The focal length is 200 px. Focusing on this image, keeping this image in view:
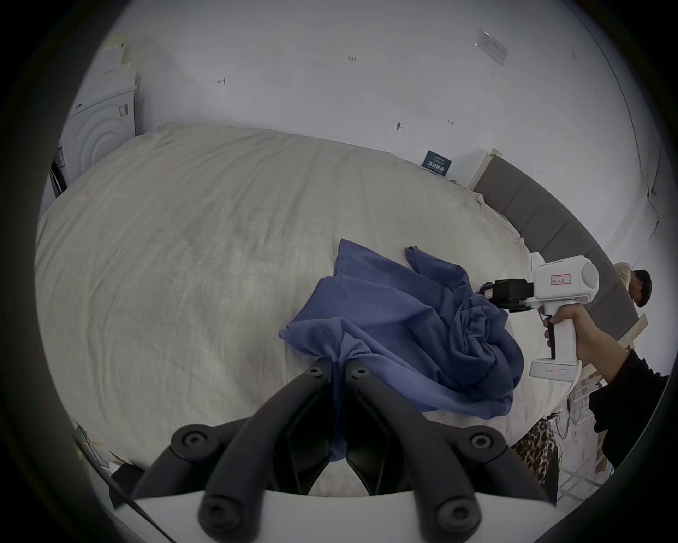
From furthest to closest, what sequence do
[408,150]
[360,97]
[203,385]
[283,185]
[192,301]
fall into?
[408,150] > [360,97] > [283,185] > [192,301] > [203,385]

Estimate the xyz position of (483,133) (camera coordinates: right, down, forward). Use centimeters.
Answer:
(86.4, -83.1, 79.5)

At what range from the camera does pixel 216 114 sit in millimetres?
723

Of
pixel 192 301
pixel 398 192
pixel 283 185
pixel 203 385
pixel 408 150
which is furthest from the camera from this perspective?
pixel 408 150

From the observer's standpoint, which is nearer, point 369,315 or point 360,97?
point 369,315

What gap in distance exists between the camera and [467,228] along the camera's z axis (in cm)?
54.0

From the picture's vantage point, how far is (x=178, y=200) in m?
0.289

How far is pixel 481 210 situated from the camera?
0.733 metres

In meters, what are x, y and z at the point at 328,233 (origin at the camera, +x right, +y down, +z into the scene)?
(-0.019, -0.066, 0.338)

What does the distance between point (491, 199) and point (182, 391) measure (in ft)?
4.278

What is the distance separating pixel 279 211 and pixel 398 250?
0.757 ft

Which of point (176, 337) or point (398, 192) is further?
point (398, 192)

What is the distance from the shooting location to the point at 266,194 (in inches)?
14.34

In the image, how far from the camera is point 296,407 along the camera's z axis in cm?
6.4

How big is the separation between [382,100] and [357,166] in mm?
543

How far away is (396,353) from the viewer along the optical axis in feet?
0.718

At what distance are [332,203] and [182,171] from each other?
0.395 meters

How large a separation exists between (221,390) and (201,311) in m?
0.093

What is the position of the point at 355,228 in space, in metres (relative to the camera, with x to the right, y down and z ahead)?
(0.030, -0.081, 0.368)

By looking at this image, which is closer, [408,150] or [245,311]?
[245,311]

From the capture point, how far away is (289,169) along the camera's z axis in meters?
0.464

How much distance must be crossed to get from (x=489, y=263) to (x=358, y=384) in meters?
0.551

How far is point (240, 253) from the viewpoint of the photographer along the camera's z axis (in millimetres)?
260
